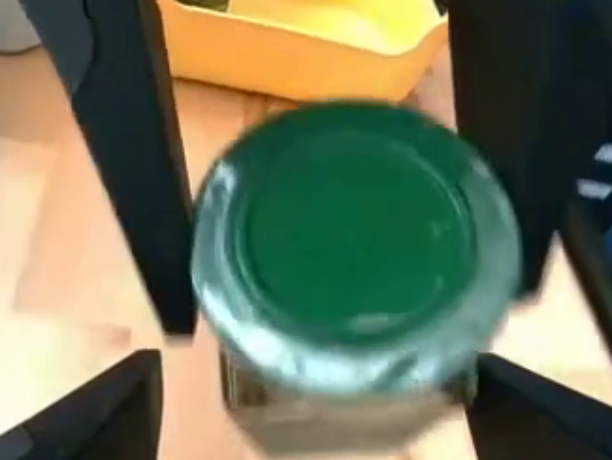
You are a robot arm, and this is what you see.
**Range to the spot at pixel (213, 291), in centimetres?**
7.9 centimetres.

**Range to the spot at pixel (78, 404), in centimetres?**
7.7 centimetres.

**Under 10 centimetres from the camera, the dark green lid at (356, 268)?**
Yes.

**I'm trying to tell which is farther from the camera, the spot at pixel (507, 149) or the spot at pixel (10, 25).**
The spot at pixel (10, 25).

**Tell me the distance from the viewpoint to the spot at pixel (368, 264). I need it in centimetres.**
8.1 centimetres.

